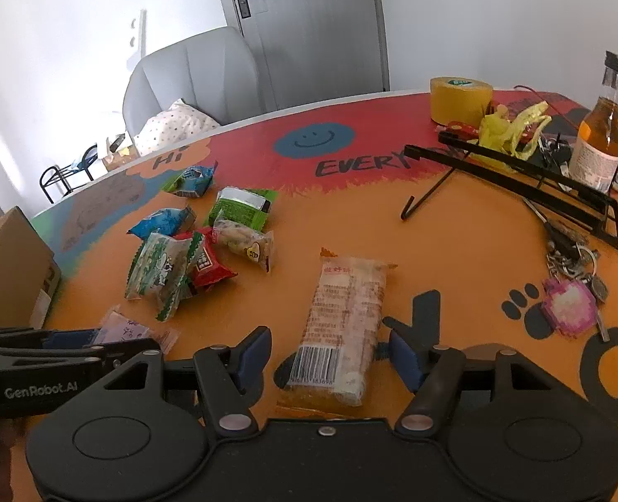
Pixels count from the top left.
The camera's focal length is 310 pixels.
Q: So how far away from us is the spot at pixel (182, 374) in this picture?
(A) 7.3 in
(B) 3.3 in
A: (B)
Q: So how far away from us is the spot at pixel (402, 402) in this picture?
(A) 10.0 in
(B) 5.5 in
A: (B)
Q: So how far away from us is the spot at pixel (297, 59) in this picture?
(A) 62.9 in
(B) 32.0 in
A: (A)
